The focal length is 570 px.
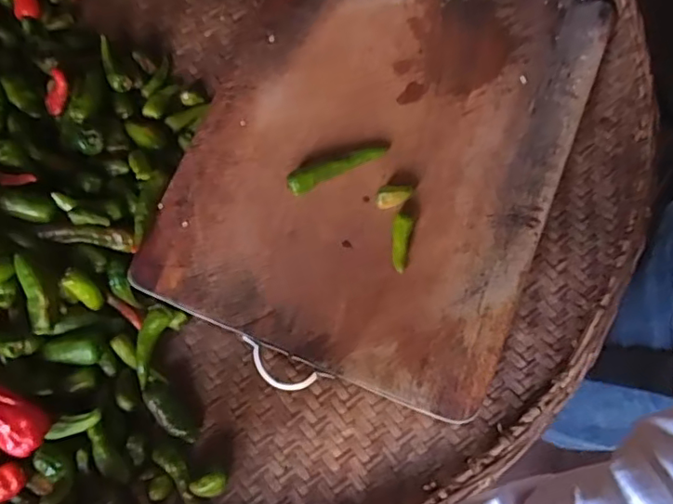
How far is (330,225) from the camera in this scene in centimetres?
46.2

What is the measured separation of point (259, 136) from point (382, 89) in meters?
0.114

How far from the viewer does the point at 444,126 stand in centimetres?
48.2

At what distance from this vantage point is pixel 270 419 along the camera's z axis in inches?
17.74

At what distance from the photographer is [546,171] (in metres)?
0.467

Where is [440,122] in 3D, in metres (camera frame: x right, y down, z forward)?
(0.087, -0.109, 0.483)

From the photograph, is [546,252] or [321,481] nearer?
[321,481]

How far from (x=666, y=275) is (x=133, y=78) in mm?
474

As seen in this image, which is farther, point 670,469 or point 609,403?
point 609,403

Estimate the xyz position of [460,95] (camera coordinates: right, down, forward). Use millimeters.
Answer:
(106, -134, 488)

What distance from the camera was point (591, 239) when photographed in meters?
0.483

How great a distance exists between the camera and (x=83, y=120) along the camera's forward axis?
459mm

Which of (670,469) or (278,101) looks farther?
(278,101)

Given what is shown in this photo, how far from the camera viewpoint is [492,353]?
43.4 cm

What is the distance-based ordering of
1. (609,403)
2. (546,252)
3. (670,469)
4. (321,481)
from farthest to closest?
1. (609,403)
2. (546,252)
3. (321,481)
4. (670,469)

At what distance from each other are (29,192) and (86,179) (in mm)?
44

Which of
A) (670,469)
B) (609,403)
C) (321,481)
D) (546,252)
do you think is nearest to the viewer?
(670,469)

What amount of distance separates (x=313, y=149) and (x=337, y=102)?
0.154ft

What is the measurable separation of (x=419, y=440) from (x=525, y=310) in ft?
0.451

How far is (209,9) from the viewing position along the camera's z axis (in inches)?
20.95

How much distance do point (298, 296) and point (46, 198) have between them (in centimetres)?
21.2

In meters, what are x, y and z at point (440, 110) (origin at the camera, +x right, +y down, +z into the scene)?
(0.088, -0.120, 0.485)

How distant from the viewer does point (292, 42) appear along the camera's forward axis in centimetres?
49.1
